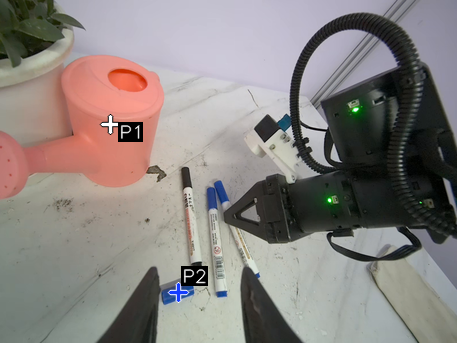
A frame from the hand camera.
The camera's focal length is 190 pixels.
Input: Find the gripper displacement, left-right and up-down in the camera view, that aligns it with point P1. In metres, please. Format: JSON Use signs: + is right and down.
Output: {"right_m": -0.081, "down_m": -0.042}
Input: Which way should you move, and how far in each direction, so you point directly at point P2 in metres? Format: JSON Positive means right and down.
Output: {"right_m": -0.025, "down_m": 0.120}
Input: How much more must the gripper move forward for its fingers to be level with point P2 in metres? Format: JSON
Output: {"value_m": 0.071}
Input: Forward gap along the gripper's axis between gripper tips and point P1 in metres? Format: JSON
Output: {"value_m": 0.115}
